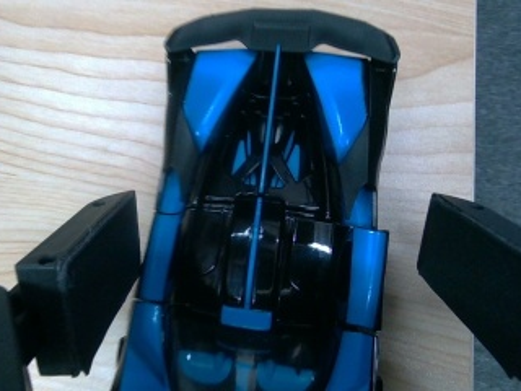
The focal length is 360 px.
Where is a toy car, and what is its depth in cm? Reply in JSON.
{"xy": [266, 220], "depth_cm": 7.6}
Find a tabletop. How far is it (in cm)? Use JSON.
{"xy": [21, 123], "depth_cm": 14.0}
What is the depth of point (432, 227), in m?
0.089
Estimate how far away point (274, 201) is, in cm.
7.8
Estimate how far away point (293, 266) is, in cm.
7.6
